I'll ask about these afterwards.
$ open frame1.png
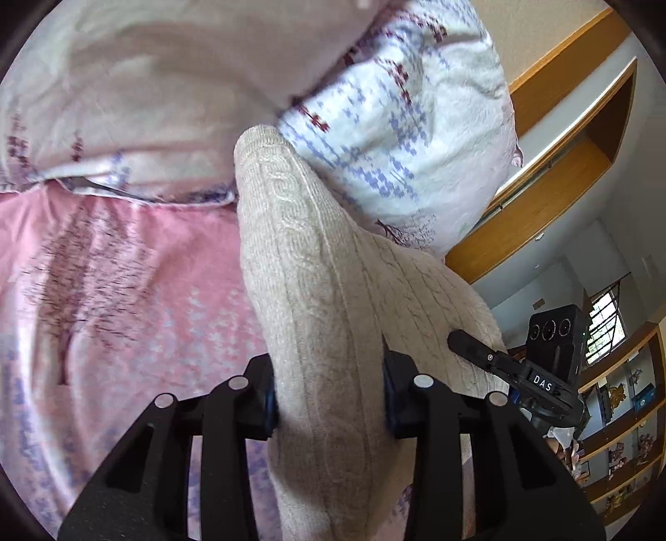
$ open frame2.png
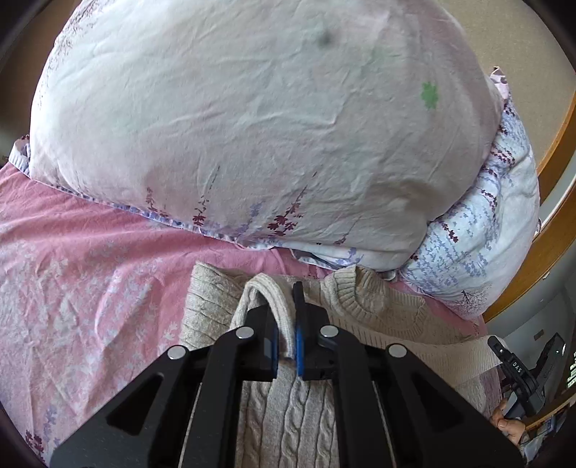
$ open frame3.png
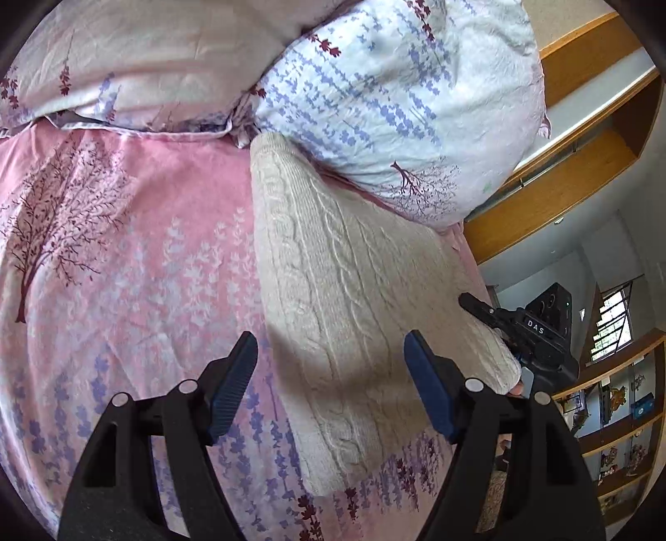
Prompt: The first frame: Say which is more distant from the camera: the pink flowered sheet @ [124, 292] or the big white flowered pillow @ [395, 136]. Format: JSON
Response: {"answer": "big white flowered pillow"}

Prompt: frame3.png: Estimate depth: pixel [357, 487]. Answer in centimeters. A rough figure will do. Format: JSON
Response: {"answer_cm": 13}

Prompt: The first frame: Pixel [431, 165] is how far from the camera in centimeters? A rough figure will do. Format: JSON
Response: {"answer_cm": 26}

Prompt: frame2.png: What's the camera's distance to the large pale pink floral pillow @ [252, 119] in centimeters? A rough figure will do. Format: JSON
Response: {"answer_cm": 11}

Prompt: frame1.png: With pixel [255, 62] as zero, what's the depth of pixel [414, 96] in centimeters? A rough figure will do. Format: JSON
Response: {"answer_cm": 7}

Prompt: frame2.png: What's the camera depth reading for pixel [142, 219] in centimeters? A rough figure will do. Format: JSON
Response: {"answer_cm": 17}

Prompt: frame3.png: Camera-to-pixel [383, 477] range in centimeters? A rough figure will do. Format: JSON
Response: {"answer_cm": 15}

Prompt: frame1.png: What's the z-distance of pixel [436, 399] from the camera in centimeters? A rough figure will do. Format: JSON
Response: {"answer_cm": 7}

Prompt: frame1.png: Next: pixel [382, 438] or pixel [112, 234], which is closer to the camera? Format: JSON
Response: {"answer": "pixel [382, 438]"}

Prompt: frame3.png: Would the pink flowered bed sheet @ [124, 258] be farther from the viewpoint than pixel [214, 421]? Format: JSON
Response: {"answer": true}

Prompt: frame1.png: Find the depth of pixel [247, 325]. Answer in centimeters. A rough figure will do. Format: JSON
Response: {"answer_cm": 18}

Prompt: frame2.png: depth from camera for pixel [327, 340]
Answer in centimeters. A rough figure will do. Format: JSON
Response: {"answer_cm": 7}

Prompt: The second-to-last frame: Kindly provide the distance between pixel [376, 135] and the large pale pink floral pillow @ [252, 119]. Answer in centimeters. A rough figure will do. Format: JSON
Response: {"answer_cm": 8}

